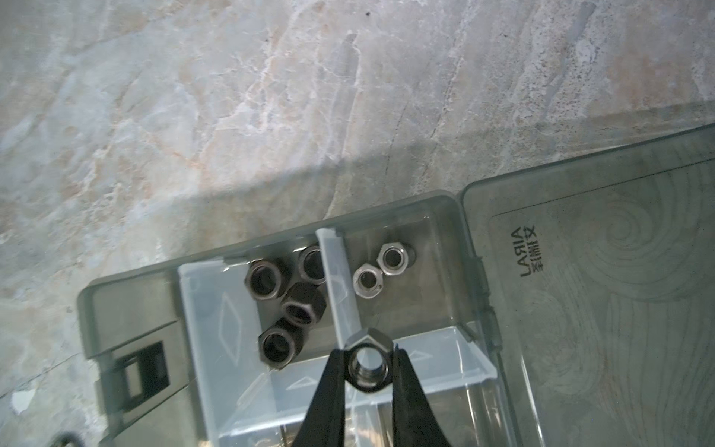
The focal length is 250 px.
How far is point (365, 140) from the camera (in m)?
0.17
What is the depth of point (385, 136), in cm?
17.3
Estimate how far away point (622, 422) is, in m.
0.15
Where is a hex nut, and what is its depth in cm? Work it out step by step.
Pixel: (304, 304)
Edges: (294, 324), (313, 285)
Size in the image = √((313 - 294)² + (324 - 285)²) = 43 px
True size ≈ 2.6 cm
Depth = focal length · true size / size in the image = 250 · 2.6 / 43 = 15.1 cm
